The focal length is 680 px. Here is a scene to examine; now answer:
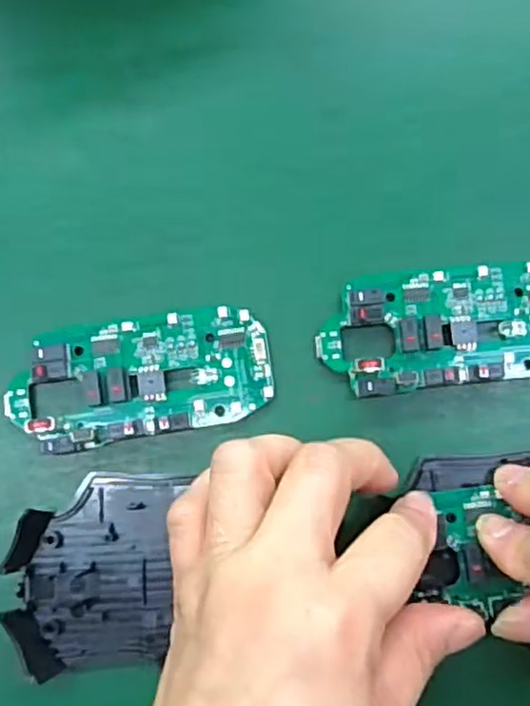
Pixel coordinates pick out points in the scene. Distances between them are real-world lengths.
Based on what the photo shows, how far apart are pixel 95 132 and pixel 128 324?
8.3cm

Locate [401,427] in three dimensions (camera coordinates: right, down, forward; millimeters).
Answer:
(53, 29, 259)

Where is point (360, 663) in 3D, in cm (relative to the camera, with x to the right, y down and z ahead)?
(2.4, 7.9, 17.0)

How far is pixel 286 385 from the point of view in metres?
0.26

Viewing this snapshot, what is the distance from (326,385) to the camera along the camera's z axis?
26.1 centimetres

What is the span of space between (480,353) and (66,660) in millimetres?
188

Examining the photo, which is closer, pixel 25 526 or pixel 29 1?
pixel 25 526

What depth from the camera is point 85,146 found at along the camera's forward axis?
28.3cm

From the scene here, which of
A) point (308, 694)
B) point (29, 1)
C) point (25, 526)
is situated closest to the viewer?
point (308, 694)

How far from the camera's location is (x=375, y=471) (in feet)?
0.73

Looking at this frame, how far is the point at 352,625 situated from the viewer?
0.17m

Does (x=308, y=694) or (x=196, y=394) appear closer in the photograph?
(x=308, y=694)

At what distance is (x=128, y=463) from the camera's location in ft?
0.85

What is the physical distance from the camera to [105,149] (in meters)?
0.28

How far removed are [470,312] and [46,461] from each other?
0.17 meters

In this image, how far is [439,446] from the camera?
0.840 feet

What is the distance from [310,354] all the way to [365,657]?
12.0 centimetres

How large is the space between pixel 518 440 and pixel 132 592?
0.506 ft

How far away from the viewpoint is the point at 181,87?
0.28 meters

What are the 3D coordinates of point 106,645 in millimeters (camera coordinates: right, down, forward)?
(-57, 106, 247)

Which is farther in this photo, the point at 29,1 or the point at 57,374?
the point at 29,1

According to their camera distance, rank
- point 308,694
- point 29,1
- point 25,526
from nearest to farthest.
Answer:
point 308,694, point 25,526, point 29,1

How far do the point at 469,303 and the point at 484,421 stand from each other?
1.79 inches
